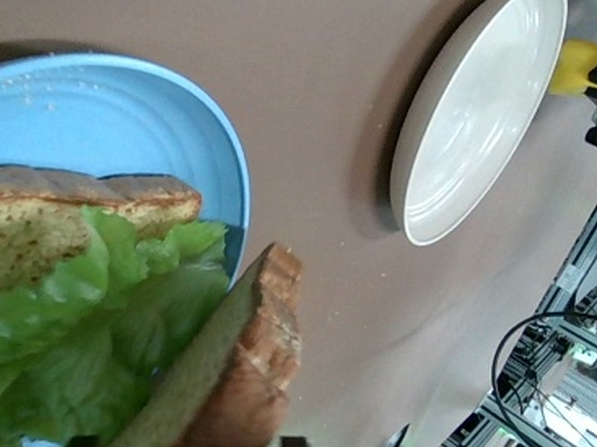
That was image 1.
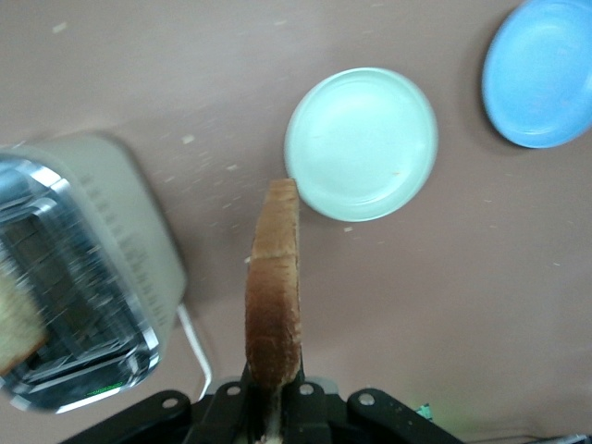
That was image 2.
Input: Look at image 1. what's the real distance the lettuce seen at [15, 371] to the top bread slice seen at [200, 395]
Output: approximately 8.3 cm
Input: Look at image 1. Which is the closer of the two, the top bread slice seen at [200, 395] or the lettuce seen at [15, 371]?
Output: the top bread slice
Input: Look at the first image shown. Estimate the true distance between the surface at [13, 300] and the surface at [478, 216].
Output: approximately 55.4 cm
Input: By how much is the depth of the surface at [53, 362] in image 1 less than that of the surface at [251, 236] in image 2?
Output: 32.9 cm
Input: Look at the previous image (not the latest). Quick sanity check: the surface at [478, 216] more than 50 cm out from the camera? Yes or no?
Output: yes
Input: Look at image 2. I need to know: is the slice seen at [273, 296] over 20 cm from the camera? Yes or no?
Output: no
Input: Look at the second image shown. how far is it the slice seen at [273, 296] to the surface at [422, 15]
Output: approximately 46.1 cm
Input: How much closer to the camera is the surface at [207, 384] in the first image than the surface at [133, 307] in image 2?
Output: 19.7 cm
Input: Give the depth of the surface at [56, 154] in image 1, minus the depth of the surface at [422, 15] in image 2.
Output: -24.3 cm
